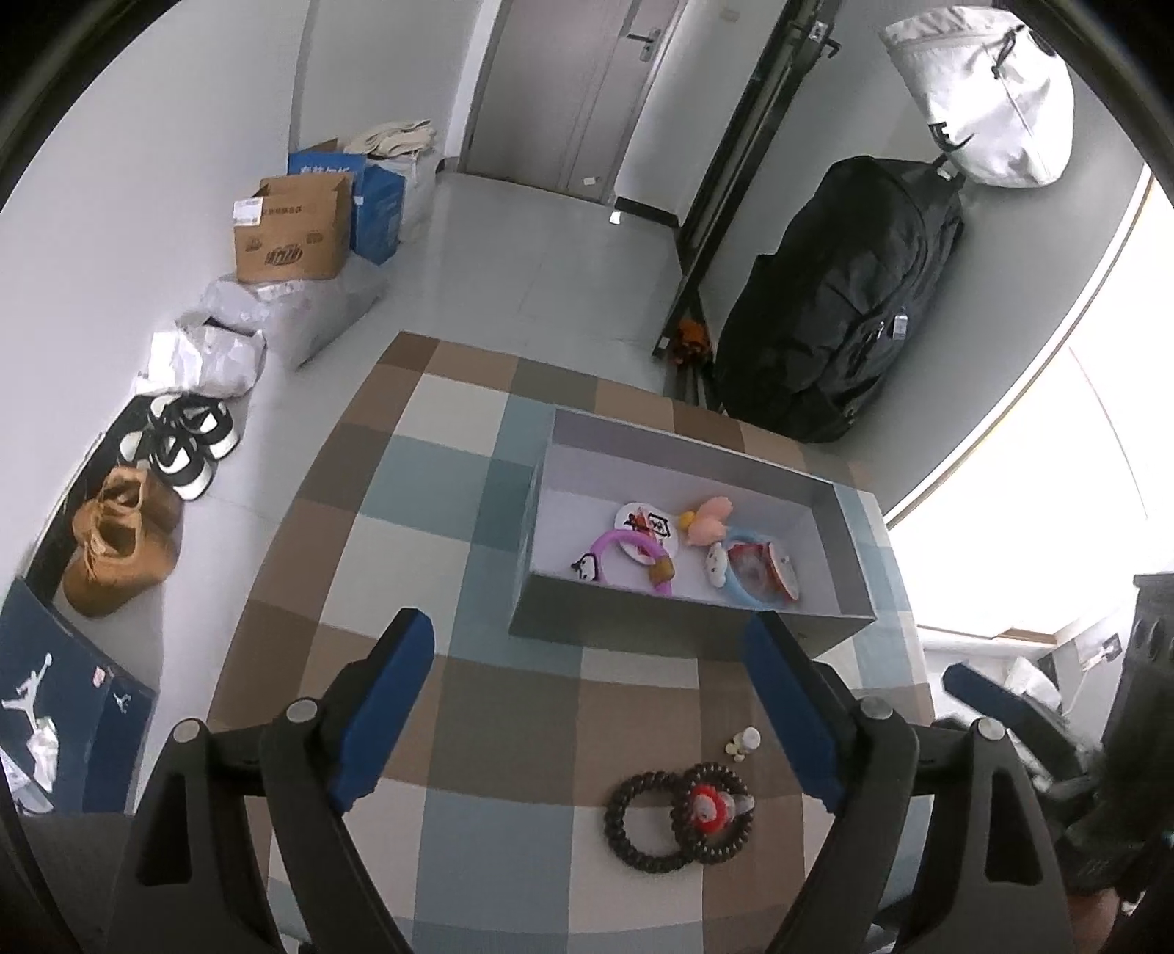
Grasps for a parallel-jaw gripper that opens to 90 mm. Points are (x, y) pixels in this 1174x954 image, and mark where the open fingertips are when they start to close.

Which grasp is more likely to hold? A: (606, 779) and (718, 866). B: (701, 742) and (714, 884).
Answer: B

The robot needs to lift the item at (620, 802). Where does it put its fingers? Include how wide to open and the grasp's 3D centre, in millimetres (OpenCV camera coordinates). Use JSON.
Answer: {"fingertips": [[690, 753], [703, 878]], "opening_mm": 65, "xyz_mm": [51, 145, 167]}

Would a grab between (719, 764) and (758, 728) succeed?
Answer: No

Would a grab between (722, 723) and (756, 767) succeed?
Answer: Yes

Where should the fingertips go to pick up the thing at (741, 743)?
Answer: [[723, 719], [759, 765]]

